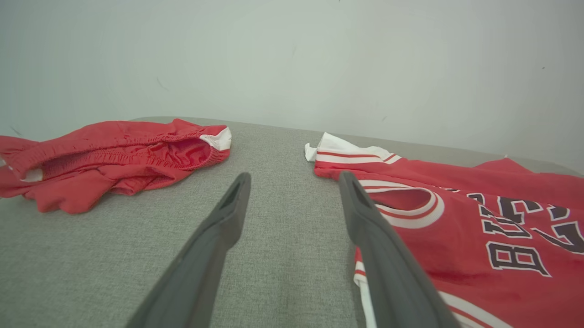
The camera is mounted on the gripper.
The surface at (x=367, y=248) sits 7.6 cm from the camera.
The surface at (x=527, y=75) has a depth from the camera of 54.8 cm.
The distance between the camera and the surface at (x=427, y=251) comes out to 19.1 cm.
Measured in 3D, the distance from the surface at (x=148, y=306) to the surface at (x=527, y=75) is 88.2 cm.
